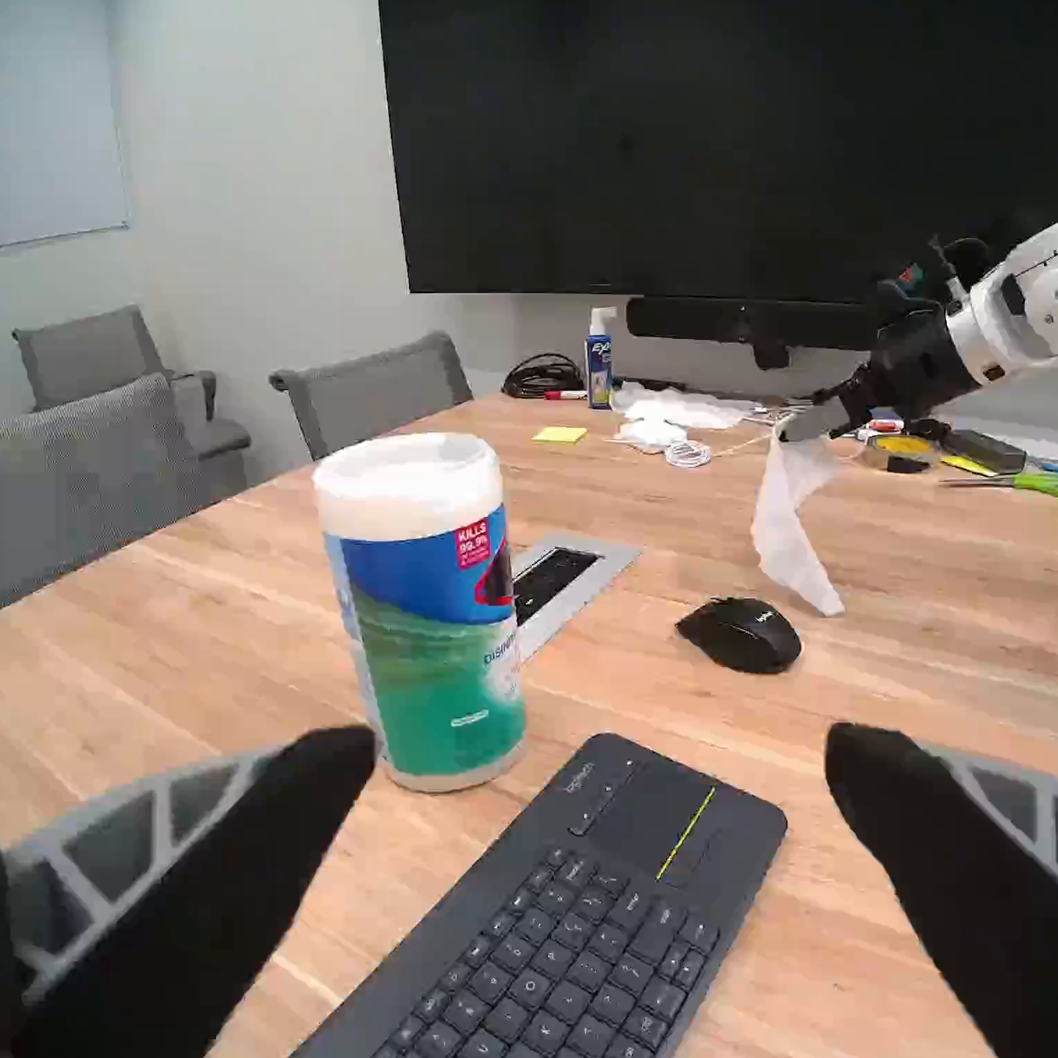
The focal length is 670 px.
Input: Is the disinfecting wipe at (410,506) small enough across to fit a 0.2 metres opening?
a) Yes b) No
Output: a) Yes
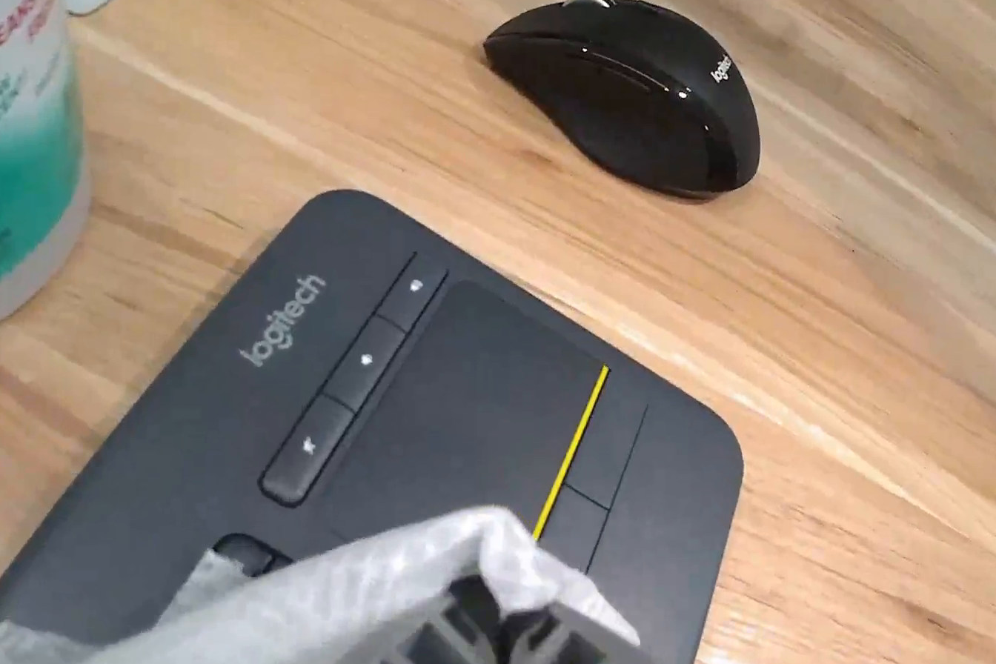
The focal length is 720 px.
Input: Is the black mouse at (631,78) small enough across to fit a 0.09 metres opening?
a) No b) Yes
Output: b) Yes
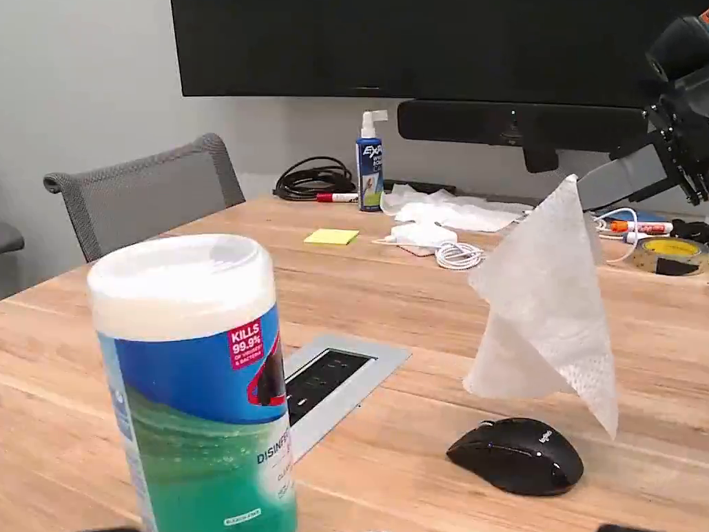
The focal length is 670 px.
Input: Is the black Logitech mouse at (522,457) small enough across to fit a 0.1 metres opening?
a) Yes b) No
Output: a) Yes
